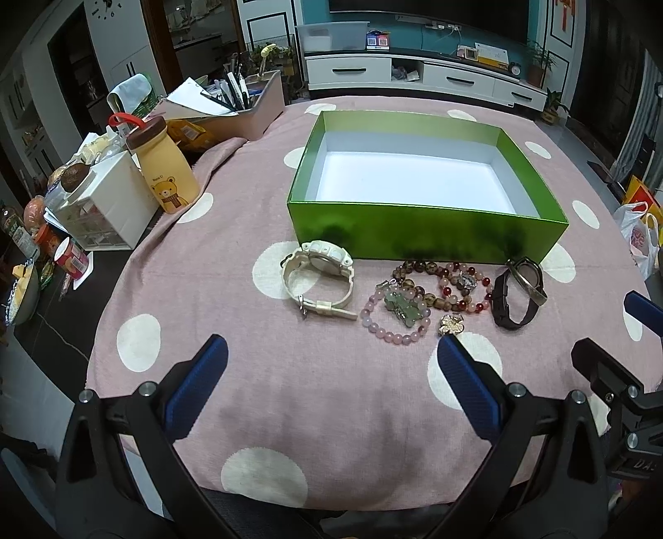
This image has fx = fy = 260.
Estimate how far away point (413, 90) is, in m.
1.511
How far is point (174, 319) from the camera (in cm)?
22.6
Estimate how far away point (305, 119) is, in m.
0.458
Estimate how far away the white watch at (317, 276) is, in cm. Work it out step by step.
Real span ≈ 6.3 cm
Edge pixels: (315, 240), (321, 315)
Apparent span = sqrt((321 - 315)^2 + (315 - 240)^2) = 75 px
Distance = focal length * real span / apparent span = 260 * 6.3 / 75 = 21.8 cm
